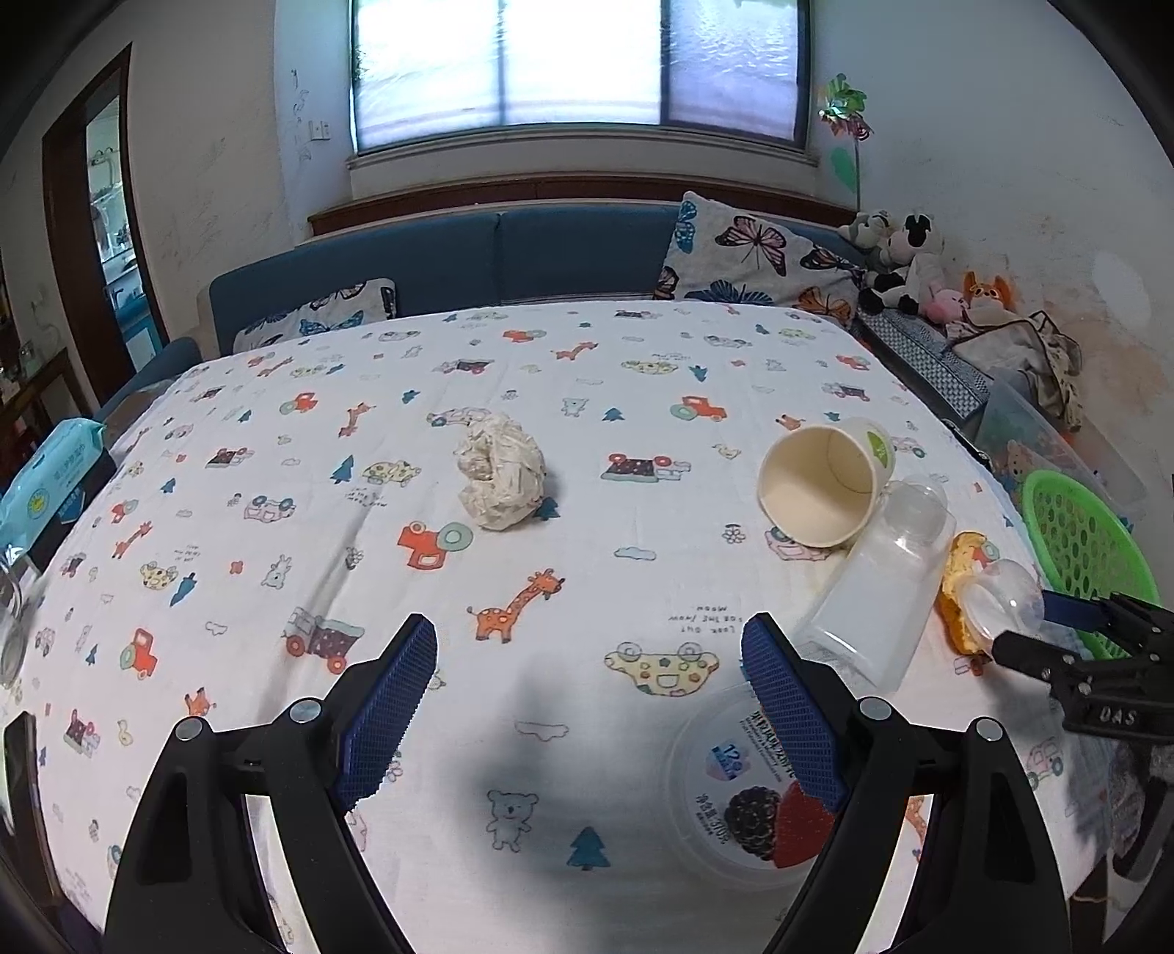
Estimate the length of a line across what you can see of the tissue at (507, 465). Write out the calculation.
Real span ≈ 4.8 cm
Edges: (461, 490), (538, 449)
Apparent span = √((538 - 461)² + (490 - 449)²) = 87 px
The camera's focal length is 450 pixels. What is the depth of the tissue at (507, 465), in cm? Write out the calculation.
Distance = focal length × real span / apparent span = 450 × 4.8 / 87 = 24.8 cm
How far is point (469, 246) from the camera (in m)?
1.085
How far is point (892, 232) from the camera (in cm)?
95.4
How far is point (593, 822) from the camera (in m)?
0.142
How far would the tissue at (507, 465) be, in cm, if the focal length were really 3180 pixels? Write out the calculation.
Distance = focal length × real span / apparent span = 3180 × 4.8 / 87 = 175.4 cm
